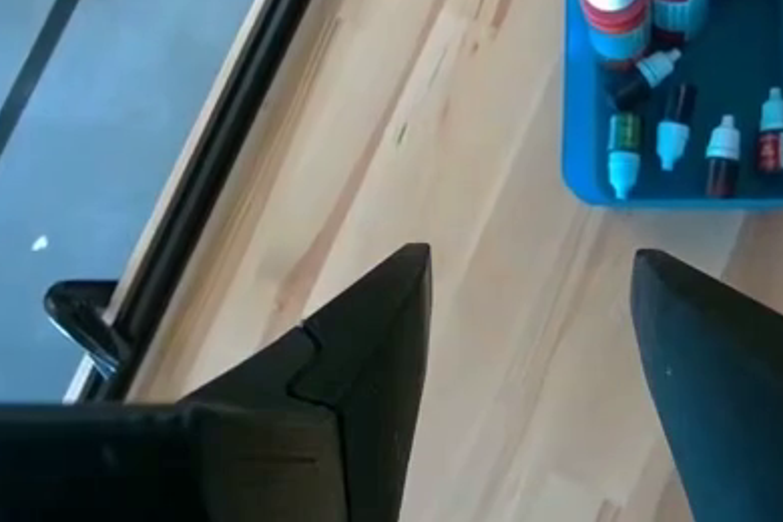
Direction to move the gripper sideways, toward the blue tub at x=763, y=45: right.
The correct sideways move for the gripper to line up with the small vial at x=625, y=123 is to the right.
